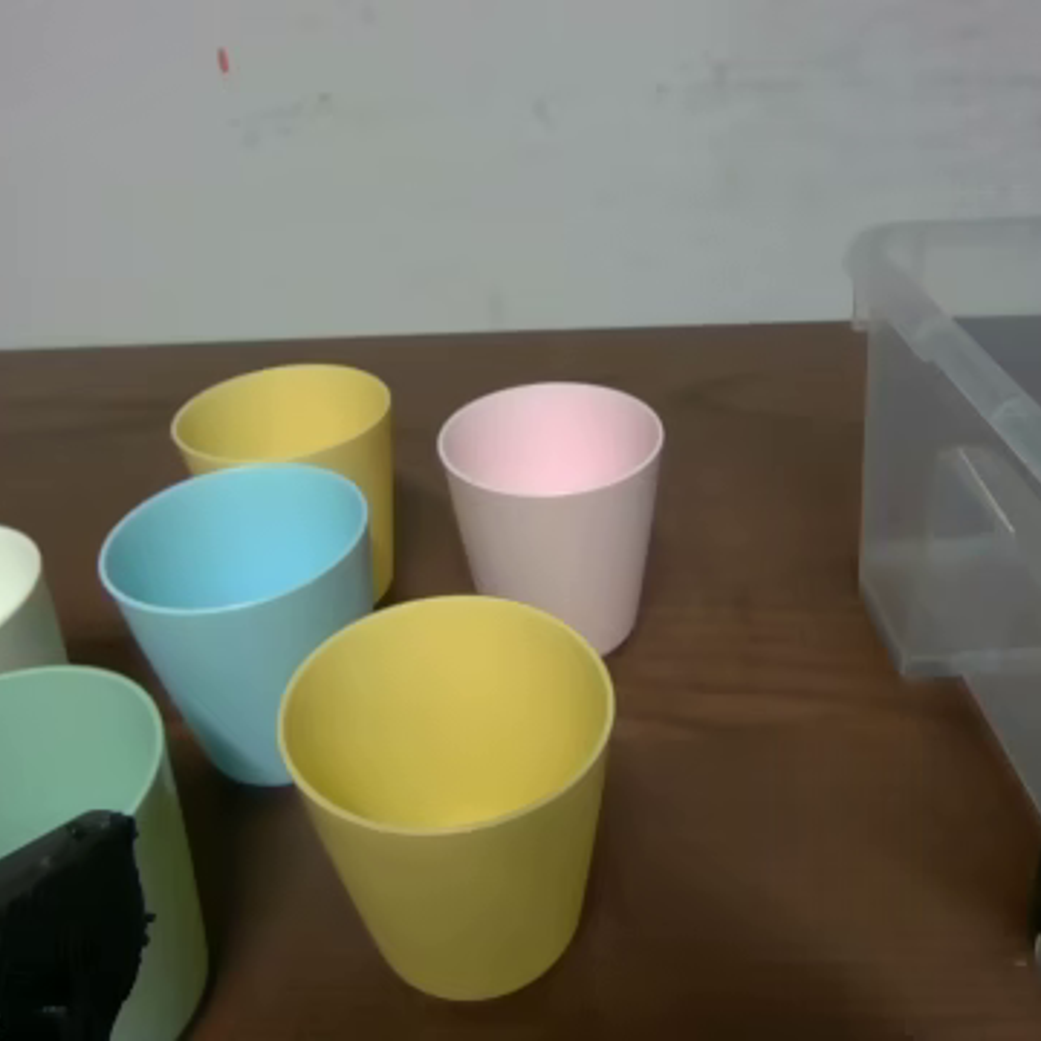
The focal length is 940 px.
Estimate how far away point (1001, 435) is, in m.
0.220
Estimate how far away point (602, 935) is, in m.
0.256
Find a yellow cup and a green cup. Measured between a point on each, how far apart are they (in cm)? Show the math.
Yellow cup: at (452, 698), depth ≈ 25.2 cm
Green cup: at (33, 750), depth ≈ 23.3 cm
Offset across the image ≈ 10.3 cm
Depth offset = 25.2 - 23.3 = 1.9 cm
Total distance = √(offset across the image² + depth offset²) = √(10.3² + 1.9²) = 10.5 cm
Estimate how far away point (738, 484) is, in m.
0.441
